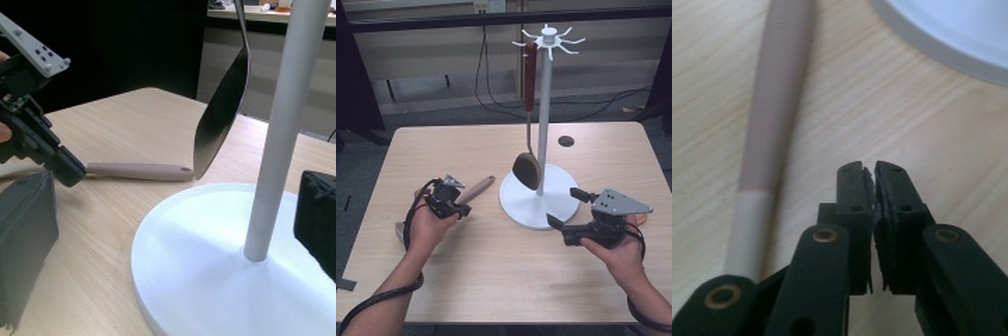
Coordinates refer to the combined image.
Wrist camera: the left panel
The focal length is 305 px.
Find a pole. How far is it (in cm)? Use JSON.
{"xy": [280, 126], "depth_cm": 18.5}
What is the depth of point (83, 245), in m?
0.276
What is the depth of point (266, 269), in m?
0.235
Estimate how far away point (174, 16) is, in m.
1.296
